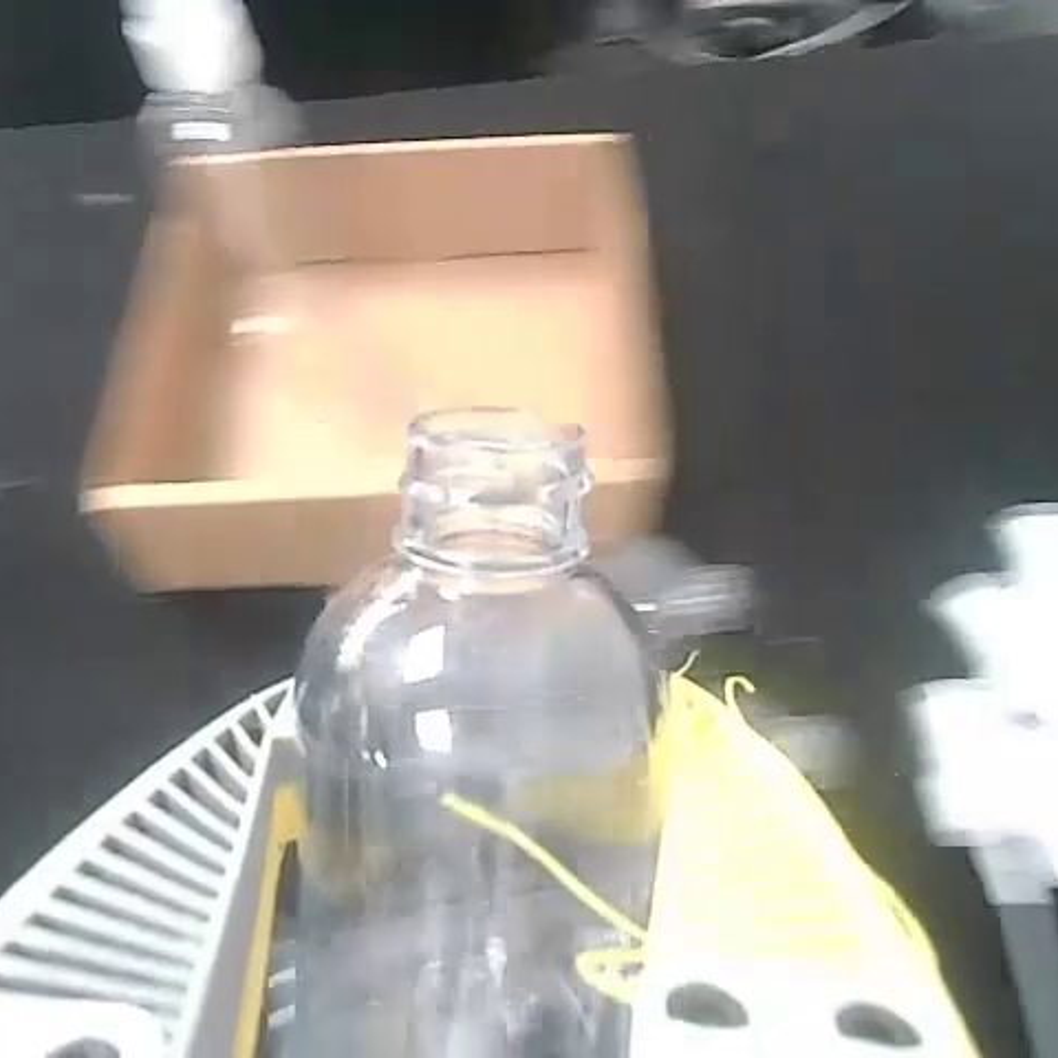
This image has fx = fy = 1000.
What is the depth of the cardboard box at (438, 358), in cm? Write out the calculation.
Physical size ≈ 20.1 cm
Opposite edges: (108, 377), (658, 347)
Apparent size = sqrt((658 - 108)^2 + (377 - 347)^2) = 551 px
Depth = focal length * physical size / apparent size = 1000 * 20.1 / 551 = 36.5 cm
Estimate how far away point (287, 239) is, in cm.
38.9
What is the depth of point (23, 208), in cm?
42.4
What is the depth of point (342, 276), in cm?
39.1
